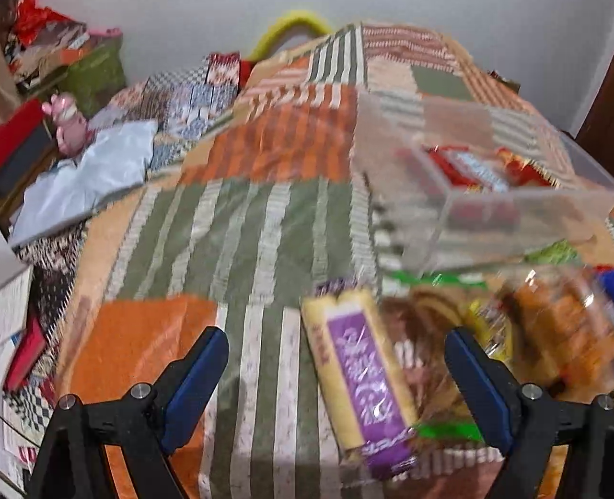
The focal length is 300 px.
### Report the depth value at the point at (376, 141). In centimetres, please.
22.5 cm

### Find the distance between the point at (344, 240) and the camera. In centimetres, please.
21.8 cm

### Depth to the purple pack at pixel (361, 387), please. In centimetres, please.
13.6 cm

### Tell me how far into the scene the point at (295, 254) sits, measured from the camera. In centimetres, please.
21.2 cm

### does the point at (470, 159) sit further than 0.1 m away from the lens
yes

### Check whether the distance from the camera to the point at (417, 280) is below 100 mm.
no

